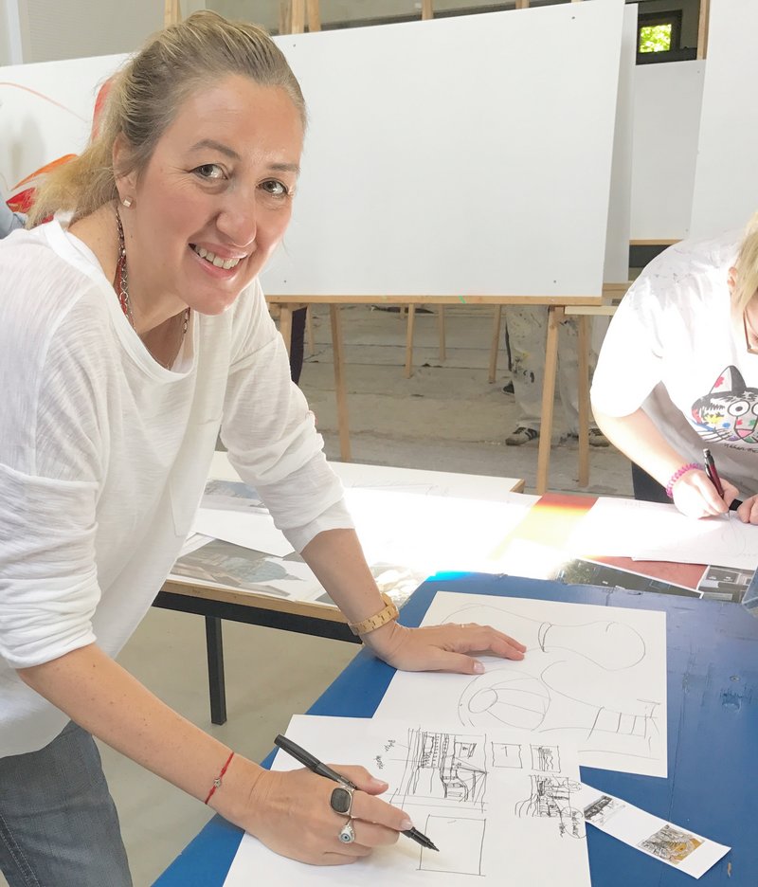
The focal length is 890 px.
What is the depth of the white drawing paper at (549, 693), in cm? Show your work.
Endpoints: (375, 711), (666, 752)
Actual span ≈ 32.1 cm
Apparent span = √((666 − 375)² + (752 − 711)²) = 294 px
Distance from the camera = focal length × actual span ÷ apparent span = 890 × 32.1 ÷ 294 = 97.2 cm
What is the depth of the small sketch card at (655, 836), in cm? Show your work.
Endpoints: (579, 792), (724, 857)
Actual span ≈ 13.2 cm
Apparent span = √((724 − 579)² + (857 − 792)²) = 159 px
Distance from the camera = focal length × actual span ÷ apparent span = 890 × 13.2 ÷ 159 = 73.9 cm
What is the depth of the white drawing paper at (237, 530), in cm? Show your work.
Endpoints: (195, 522), (294, 549)
Actual span ≈ 17.8 cm
Apparent span = √((294 − 195)² + (549 − 522)²) = 103 px
Distance from the camera = focal length × actual span ÷ apparent span = 890 × 17.8 ÷ 103 = 153.8 cm
